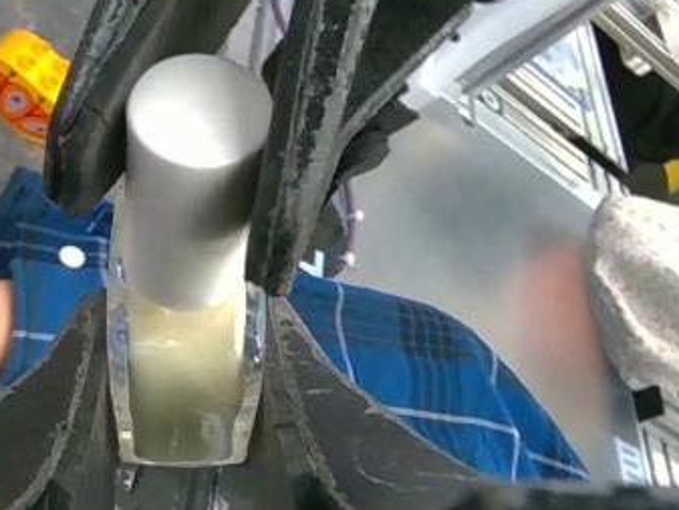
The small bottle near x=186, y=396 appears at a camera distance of 11 centimeters.
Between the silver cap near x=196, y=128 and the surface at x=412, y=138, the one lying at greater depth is the surface at x=412, y=138.
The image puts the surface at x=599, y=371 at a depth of 84 centimeters.
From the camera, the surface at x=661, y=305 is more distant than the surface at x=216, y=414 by 70 centimeters.
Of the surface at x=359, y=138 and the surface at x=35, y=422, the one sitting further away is the surface at x=359, y=138.
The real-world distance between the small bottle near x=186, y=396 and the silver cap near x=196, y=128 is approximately 4 centimeters.
